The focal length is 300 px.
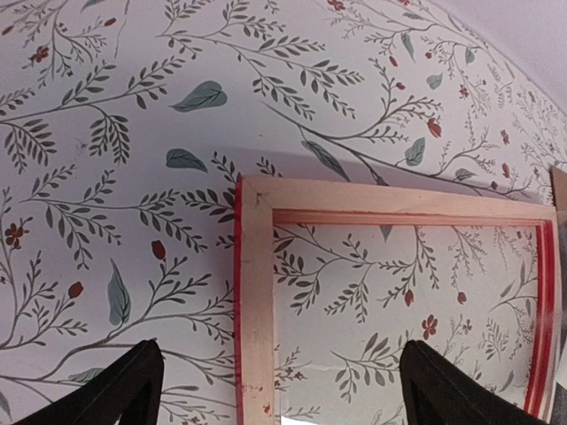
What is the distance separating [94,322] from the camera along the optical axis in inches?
4.93

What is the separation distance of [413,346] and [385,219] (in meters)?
0.099

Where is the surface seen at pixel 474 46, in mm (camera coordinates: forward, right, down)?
(263, 222, -186)

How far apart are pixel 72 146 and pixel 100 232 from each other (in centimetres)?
5.0

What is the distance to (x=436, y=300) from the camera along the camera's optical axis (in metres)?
0.187

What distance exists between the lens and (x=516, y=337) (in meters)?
0.215

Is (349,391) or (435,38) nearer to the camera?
(349,391)

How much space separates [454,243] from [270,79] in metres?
0.174

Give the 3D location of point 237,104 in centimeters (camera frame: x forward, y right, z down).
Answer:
(16.6, -2.5, -6.0)

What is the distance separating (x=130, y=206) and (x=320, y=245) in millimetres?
104

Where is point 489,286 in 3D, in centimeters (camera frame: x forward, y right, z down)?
(20.8, 17.6, 6.6)

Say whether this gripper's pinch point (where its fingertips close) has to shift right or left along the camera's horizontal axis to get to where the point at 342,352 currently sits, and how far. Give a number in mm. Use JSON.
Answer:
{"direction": "right", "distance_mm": 36}

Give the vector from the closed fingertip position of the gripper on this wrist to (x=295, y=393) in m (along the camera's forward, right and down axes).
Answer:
(0.056, 0.008, 0.053)

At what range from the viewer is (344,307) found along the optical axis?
166 millimetres

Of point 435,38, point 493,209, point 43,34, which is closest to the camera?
point 43,34

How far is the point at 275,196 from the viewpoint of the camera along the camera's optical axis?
0.470 ft

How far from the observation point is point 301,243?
0.164 meters

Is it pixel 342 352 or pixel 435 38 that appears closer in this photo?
pixel 342 352

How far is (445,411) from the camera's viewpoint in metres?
0.061

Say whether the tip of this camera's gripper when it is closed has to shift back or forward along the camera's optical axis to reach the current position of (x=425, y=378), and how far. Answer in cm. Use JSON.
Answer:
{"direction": "back", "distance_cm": 1.9}

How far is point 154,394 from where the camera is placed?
0.084m

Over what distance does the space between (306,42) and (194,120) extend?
9.9 cm

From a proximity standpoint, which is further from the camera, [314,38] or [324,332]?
[314,38]

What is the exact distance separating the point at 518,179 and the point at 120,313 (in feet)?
1.164

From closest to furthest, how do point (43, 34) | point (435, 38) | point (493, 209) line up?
point (43, 34)
point (493, 209)
point (435, 38)

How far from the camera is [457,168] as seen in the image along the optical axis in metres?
0.213

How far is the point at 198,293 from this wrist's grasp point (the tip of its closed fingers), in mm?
66
